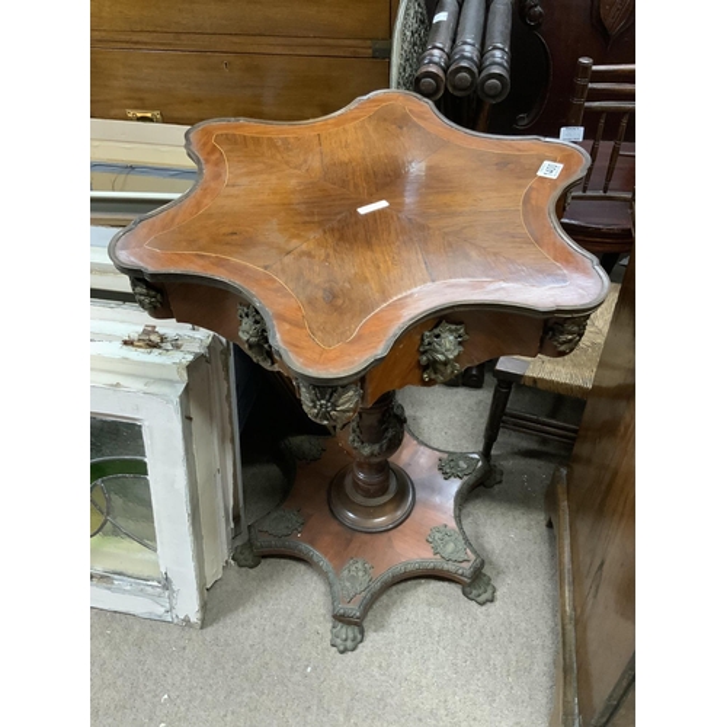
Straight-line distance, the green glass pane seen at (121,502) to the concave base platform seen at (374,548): 0.42 m.
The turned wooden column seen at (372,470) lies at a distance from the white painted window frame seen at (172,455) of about 0.36 m.
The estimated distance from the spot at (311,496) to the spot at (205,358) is 0.38 m.
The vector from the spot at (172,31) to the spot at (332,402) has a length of 0.99 m.
